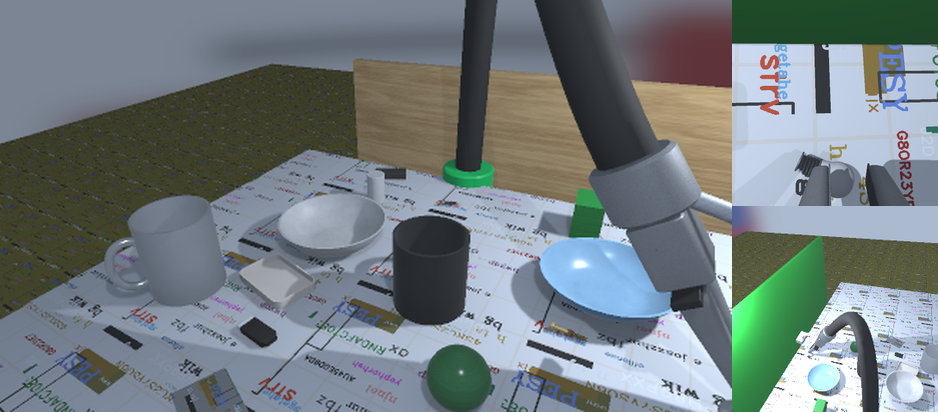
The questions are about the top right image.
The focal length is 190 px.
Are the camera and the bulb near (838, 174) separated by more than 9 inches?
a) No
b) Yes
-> a) No
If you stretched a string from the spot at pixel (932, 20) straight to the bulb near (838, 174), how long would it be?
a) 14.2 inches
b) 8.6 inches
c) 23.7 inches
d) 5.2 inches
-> a) 14.2 inches
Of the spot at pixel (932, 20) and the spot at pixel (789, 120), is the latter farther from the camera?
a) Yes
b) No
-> b) No
